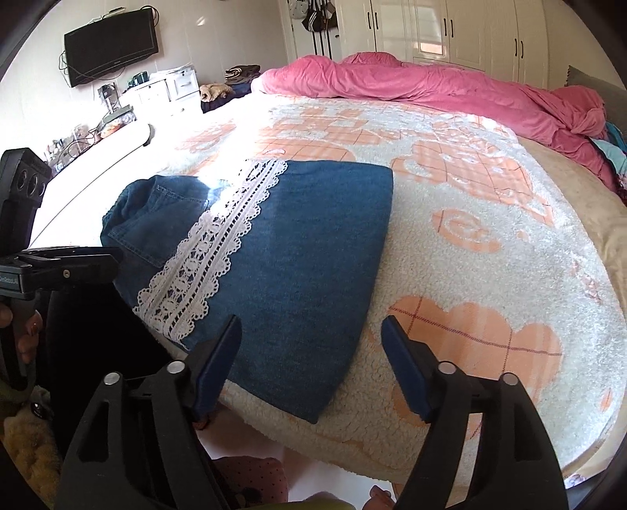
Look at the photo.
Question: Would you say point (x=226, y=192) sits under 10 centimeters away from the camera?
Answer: No.

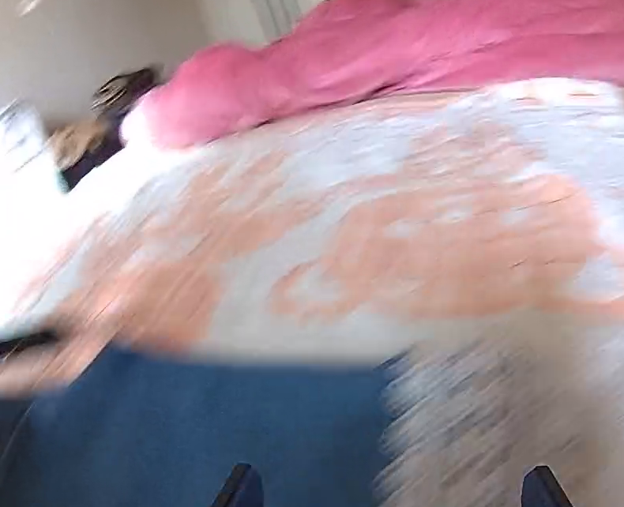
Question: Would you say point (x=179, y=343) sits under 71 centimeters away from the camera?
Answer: Yes.

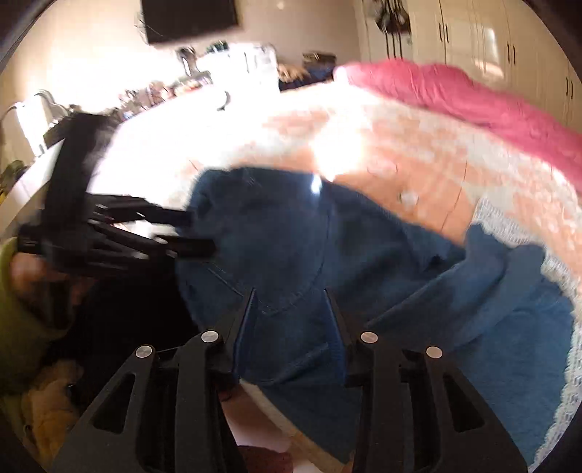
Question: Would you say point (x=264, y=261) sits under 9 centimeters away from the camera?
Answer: No.

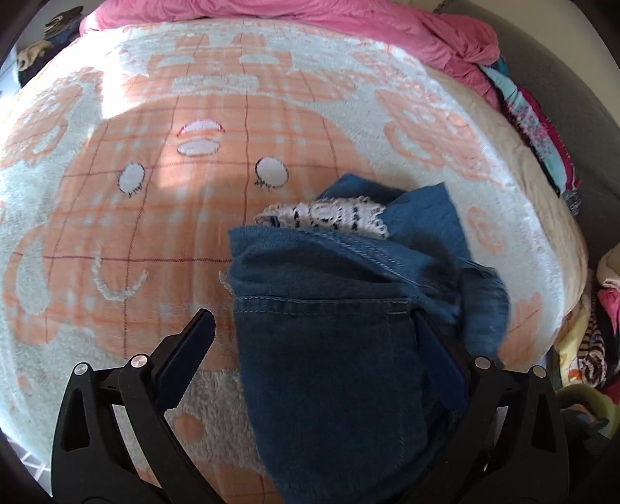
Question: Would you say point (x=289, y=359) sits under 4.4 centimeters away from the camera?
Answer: No.

